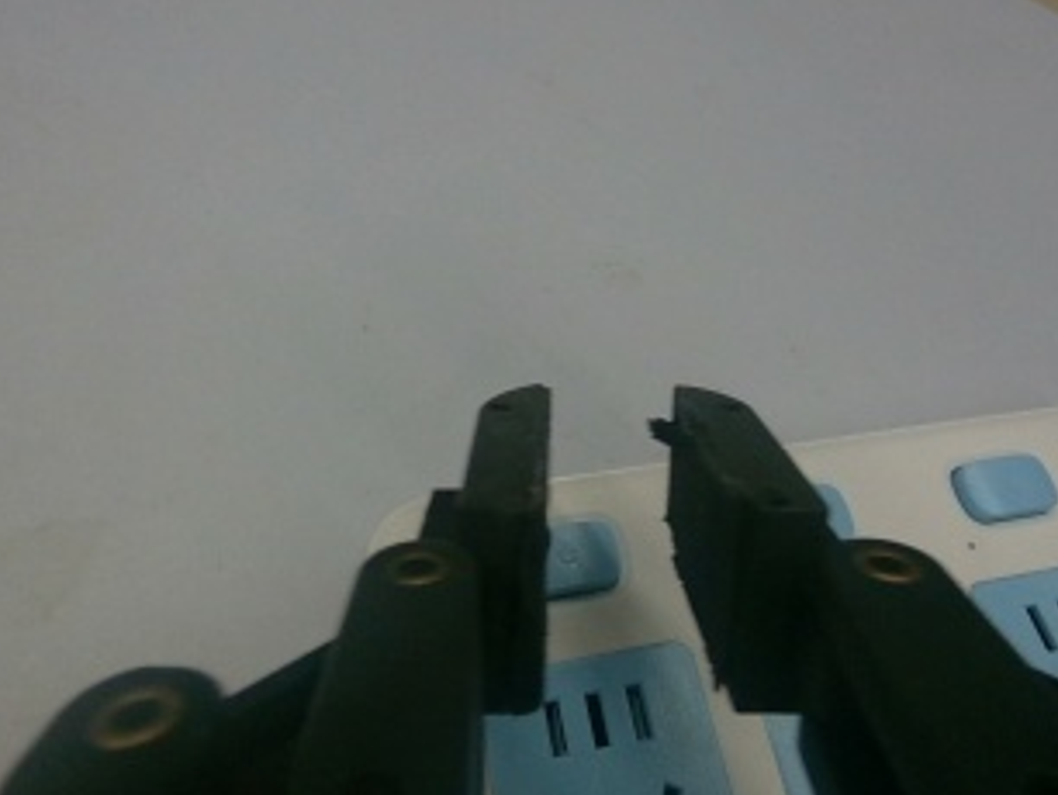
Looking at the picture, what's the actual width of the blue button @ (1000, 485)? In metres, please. Approximately 0.012 meters
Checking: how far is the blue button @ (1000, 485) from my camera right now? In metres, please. Approximately 0.136 meters
